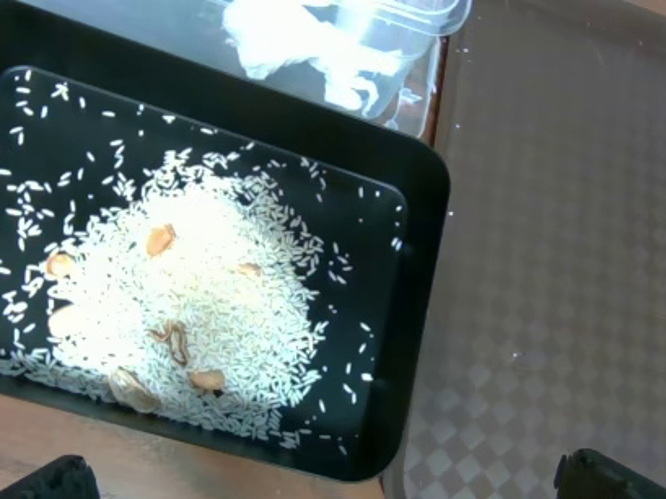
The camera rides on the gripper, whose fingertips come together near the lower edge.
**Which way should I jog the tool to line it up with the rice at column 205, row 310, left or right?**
left

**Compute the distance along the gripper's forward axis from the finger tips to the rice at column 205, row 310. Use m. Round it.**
0.18

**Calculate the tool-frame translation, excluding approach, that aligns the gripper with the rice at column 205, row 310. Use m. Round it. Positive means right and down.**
-0.06, 0.06

